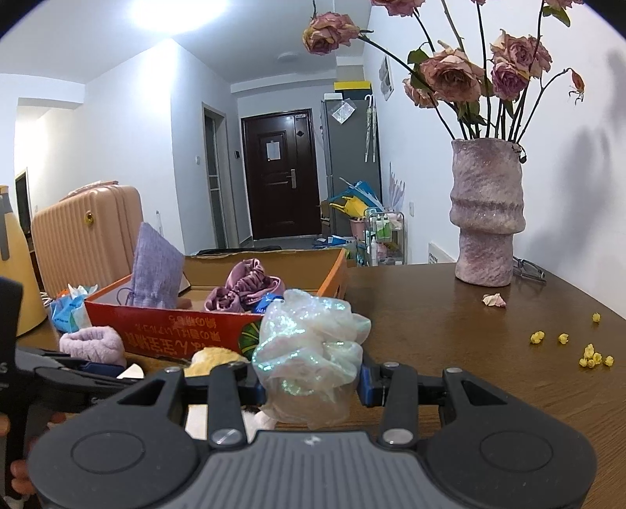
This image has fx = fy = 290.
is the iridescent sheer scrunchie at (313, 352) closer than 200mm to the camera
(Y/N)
Y
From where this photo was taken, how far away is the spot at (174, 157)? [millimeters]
2404mm
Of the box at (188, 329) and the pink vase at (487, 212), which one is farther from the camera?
the pink vase
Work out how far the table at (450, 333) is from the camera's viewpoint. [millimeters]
312mm
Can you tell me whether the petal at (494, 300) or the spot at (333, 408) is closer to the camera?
the spot at (333, 408)
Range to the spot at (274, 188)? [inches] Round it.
179in
